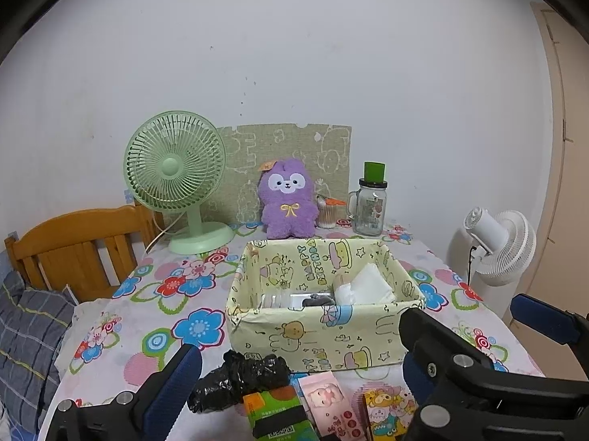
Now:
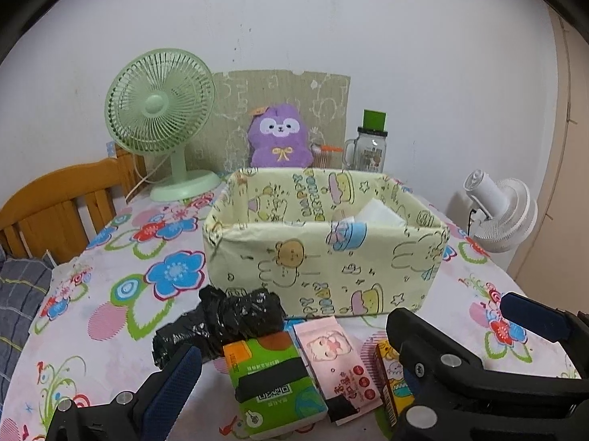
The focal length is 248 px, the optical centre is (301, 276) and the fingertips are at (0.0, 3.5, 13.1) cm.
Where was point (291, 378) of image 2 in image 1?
[294, 421]
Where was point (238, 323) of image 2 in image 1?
[255, 381]
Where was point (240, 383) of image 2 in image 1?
[256, 424]
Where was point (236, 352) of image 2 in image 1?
[253, 401]
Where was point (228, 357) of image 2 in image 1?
[247, 405]
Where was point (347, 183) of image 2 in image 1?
[345, 250]
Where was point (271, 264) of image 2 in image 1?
[279, 337]
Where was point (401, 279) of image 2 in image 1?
[385, 342]
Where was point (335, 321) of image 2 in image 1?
[331, 374]
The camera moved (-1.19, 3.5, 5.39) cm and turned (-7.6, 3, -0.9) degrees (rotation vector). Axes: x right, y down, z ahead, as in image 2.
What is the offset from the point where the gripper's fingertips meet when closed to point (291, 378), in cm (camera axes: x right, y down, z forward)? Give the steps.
In image 1: (294, 421)
Lens distortion: large, but it has little effect on this depth
With the camera's turn undone = (294, 421) rotated by (7.6, -3, 0.9) degrees = (280, 380)
Parallax in x = 280 − 291 = -11 px
Pixels from centre = 280 − 301 = -21 px
Depth = (focal length × move right − pixels from centre × move ahead) ÷ parallax = (248 × (-1.19) − (-21) × 5.39) ÷ (-11) = (-295.12 − (-113.19)) ÷ (-11) = -181.93 ÷ (-11) = 16.5 cm
Right of the camera ≈ -0.7 cm
Down from the camera ≈ 7.3 cm
From the fingertips = (right, down, depth) − fingertips = (-0.7, 7.3, 16.5) − (0.0, 3.5, 13.1) = (-0.7, 3.8, 3.4) cm
Between the fingers? no
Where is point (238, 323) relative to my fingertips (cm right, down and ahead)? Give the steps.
In image 1: (255, 381)
Lens distortion: too large to triangulate
Estimated depth ≈ 16.5 cm
Right of the camera = (x − centre x) × depth ÷ focal length = (238 − 301) × 16.5 ÷ 248 = -4.2 cm
Down from the camera = (y − centre y) × depth ÷ focal length = (323 − 276) × 16.5 ÷ 248 = 3.1 cm
From the fingertips = (right, down, depth) − fingertips = (-4.2, 3.1, 16.5) − (0.0, 3.5, 13.1) = (-4.2, -0.4, 3.4) cm
Between the fingers? no
